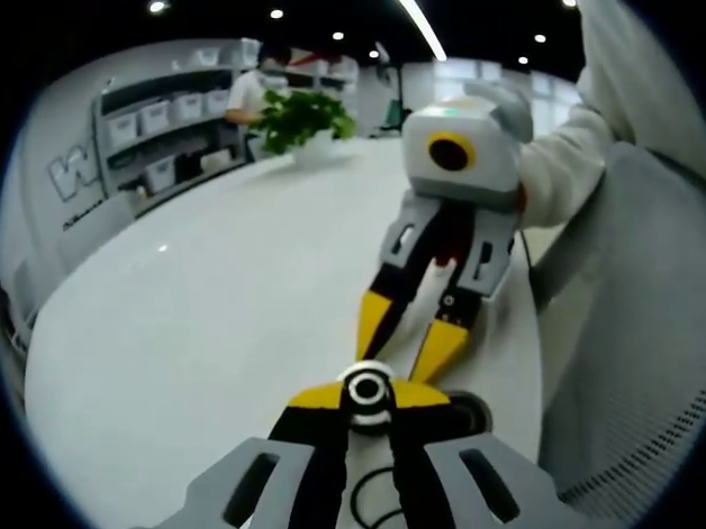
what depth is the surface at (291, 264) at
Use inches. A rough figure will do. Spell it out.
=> eleven inches
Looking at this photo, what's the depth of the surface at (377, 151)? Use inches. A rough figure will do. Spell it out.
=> forty inches
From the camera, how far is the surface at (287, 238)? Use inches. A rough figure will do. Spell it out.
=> thirteen inches
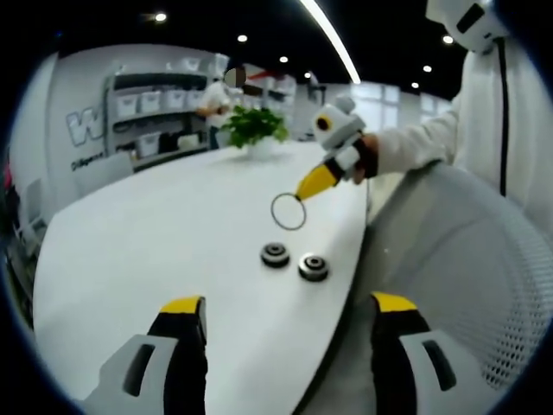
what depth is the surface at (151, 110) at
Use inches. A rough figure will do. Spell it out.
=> fifty-seven inches
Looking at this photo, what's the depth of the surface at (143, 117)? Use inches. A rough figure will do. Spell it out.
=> fifty-five inches
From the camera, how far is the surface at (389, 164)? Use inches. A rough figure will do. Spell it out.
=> eleven inches
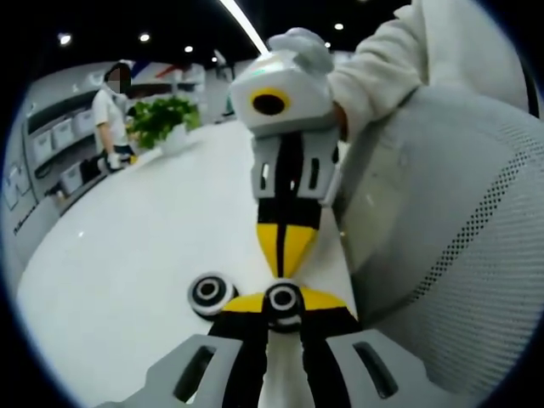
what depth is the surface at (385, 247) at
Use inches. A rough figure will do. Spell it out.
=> six inches
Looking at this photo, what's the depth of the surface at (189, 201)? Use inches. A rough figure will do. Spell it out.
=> twelve inches
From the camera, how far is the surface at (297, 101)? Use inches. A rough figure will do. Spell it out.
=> four inches
